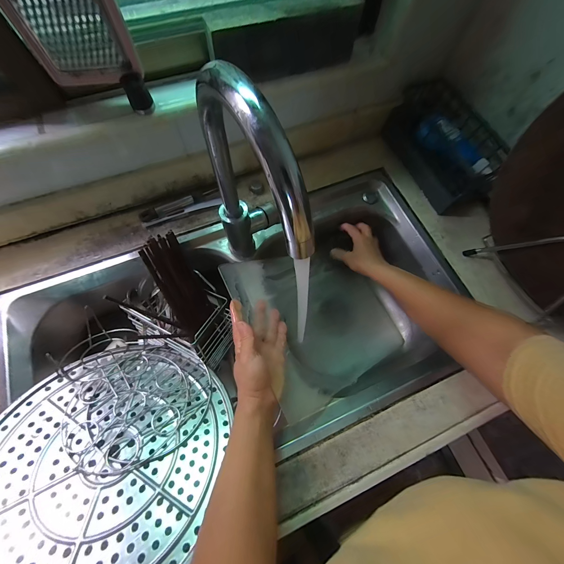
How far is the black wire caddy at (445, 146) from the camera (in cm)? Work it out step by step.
Edge pixels: (403, 93), (488, 196)
Actual span ≈ 26.4 cm
Apparent span = sqrt((488 - 403)^2 + (196 - 93)^2) = 134 px
Focal length ≈ 260 px
Distance from the camera = focal length * actual span / apparent span = 260 * 26.4 / 134 = 51.2 cm
